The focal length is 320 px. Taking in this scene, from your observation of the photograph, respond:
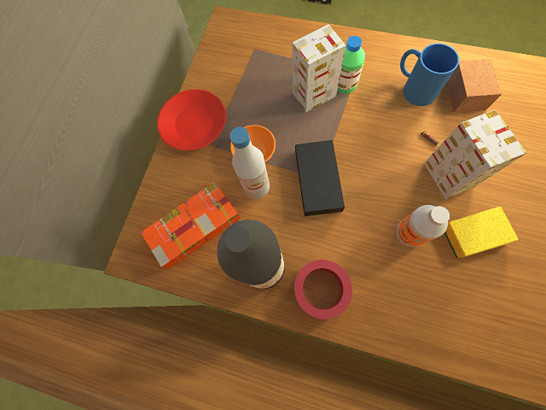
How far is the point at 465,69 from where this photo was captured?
70.3cm

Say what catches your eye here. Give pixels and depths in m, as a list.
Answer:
- box [319,178]: 0.678 m
- bottle [251,254]: 0.393 m

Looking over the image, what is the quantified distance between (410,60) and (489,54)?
19.0cm

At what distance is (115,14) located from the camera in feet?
2.35

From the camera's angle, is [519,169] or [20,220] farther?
[519,169]

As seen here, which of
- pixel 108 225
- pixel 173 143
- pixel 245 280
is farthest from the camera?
pixel 108 225

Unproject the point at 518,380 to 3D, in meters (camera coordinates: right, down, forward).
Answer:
(0.445, 0.318, 0.574)

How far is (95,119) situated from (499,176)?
0.92m

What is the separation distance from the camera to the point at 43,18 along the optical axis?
1.833 ft

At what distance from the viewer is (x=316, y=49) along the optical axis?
62.1 centimetres

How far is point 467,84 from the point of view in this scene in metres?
0.69

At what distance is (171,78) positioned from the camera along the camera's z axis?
1.00 meters

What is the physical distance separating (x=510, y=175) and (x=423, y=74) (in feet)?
0.95

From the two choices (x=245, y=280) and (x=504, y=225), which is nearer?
(x=245, y=280)

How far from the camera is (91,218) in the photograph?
2.622 feet

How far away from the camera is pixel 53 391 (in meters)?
0.31

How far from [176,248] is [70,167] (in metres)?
0.30

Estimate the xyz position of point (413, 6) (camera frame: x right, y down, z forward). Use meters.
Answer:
(0.858, -1.213, 1.933)
